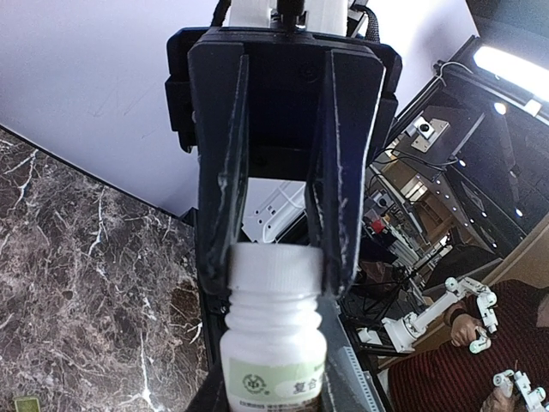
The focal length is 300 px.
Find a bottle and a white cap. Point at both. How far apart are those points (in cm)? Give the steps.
Bottle: pixel (273, 343), depth ~ 6.5 cm
White cap: pixel (263, 268), depth ~ 6.8 cm
Difference across the image ~ 1.8 cm
Depth difference = 6.8 - 6.5 = 0.3 cm
Distance = sqrt(difference across the image**2 + depth difference**2) = sqrt(1.8**2 + 0.3**2) = 1.8 cm
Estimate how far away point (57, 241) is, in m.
0.388
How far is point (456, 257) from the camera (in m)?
2.385
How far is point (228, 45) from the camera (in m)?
0.090
